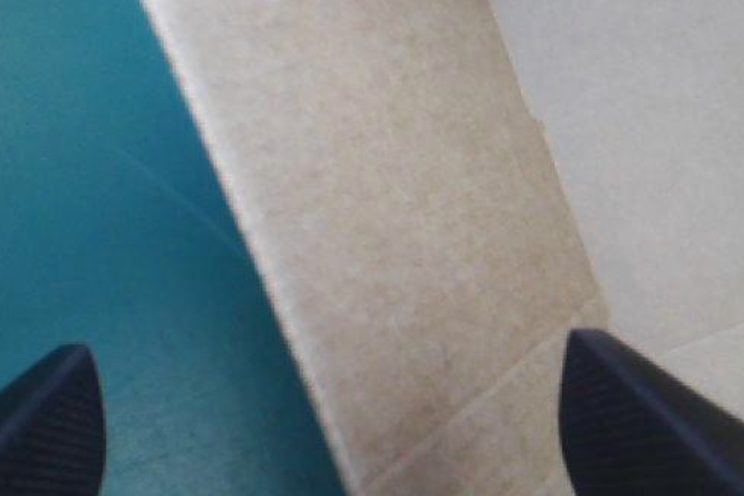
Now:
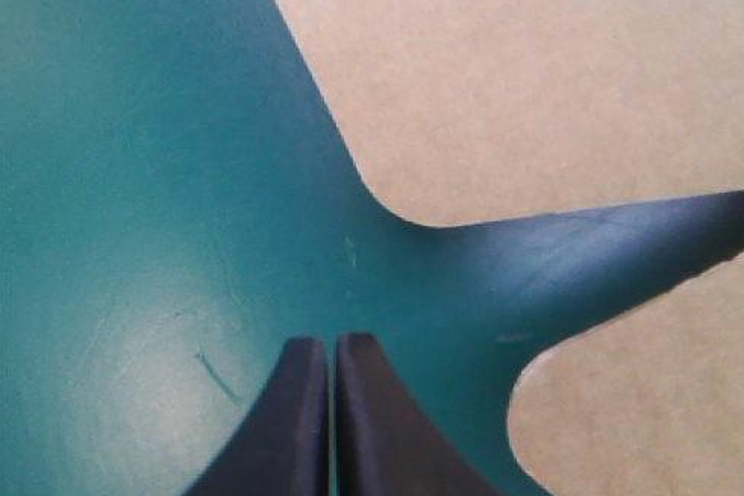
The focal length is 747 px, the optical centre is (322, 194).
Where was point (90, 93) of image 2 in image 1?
out of view
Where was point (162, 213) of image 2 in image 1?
out of view
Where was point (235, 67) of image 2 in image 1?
out of view
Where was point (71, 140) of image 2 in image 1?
out of view
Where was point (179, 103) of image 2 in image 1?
out of view
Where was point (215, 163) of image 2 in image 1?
out of view
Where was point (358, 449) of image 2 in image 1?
on the gripper
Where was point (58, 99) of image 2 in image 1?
out of view
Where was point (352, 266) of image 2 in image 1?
out of view
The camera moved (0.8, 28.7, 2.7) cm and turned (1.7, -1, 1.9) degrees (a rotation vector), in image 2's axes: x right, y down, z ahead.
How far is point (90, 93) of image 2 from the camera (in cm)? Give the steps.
Match in image 1: out of view, so can't triangulate
Depth ≈ 22.5 cm
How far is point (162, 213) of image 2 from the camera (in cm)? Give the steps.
Match in image 1: out of view, so can't triangulate
Depth ≈ 22.2 cm
